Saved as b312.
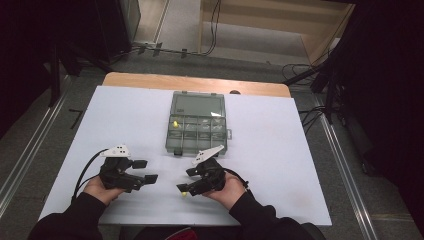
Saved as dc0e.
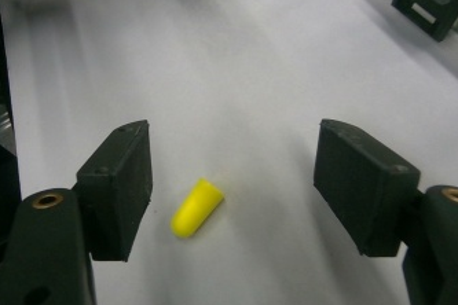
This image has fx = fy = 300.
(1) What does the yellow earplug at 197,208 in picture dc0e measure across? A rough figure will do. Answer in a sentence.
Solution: In reality, the yellow earplug at 197,208 in picture dc0e is 1 centimeter wide.
